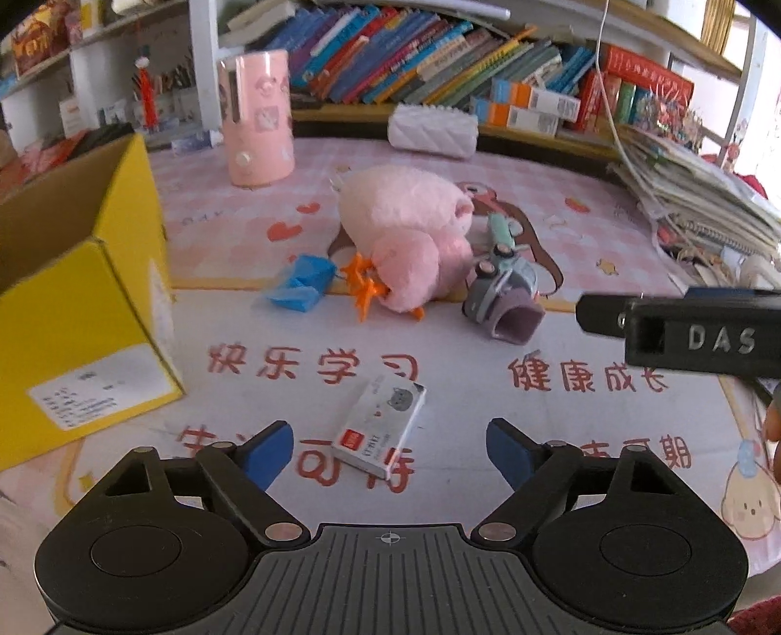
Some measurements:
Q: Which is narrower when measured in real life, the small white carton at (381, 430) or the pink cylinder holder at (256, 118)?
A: small white carton
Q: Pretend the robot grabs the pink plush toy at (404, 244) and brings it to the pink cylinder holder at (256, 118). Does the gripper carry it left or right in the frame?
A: left
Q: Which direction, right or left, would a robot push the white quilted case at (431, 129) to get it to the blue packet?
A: left
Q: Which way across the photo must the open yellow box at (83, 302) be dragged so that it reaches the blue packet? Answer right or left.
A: right
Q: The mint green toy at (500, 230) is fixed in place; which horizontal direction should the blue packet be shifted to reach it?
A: right
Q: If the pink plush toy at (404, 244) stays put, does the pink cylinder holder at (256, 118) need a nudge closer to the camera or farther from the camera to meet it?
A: closer
